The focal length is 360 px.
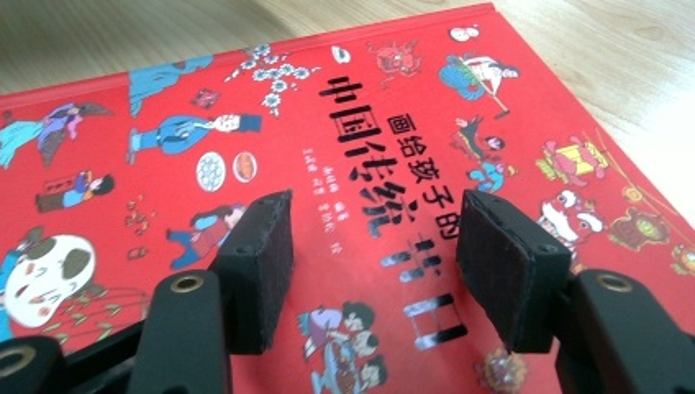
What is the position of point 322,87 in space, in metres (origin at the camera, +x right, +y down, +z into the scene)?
(-0.010, -0.045, 0.148)

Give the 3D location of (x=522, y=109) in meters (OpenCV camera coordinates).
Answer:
(0.069, -0.035, 0.140)

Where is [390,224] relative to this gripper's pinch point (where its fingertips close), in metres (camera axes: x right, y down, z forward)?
(0.005, 0.002, 0.002)

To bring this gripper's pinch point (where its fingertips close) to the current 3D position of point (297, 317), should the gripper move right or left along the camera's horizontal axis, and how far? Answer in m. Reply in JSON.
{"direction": "left", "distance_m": 0.023}

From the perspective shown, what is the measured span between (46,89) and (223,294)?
14.9 cm

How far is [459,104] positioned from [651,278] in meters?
0.084

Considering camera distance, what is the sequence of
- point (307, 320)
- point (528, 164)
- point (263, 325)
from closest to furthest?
1. point (263, 325)
2. point (307, 320)
3. point (528, 164)

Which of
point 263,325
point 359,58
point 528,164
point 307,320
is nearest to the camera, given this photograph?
point 263,325

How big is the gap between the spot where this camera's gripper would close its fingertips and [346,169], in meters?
0.023

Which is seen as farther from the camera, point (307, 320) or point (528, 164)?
point (528, 164)

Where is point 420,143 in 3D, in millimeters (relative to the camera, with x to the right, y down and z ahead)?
(27, -20, 132)

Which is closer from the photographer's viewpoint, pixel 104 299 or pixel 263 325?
pixel 263 325

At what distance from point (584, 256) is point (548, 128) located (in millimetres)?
52

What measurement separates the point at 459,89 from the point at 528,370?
0.104 meters

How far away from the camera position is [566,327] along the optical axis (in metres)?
0.059

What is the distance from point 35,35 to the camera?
7.33 inches

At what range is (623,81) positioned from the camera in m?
0.164

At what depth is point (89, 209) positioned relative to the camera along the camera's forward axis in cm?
11.9

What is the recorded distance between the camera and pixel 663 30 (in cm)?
18.2

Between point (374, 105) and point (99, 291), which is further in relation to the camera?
point (374, 105)

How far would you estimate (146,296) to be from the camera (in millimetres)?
104

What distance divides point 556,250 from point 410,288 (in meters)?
0.049

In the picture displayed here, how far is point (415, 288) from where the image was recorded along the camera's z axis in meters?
0.104

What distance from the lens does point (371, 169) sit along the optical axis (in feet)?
0.413

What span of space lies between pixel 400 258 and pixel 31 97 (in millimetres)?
164

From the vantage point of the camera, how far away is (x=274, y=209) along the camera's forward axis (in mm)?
84

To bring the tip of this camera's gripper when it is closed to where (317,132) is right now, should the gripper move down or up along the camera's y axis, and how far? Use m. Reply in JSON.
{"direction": "up", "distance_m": 0.031}
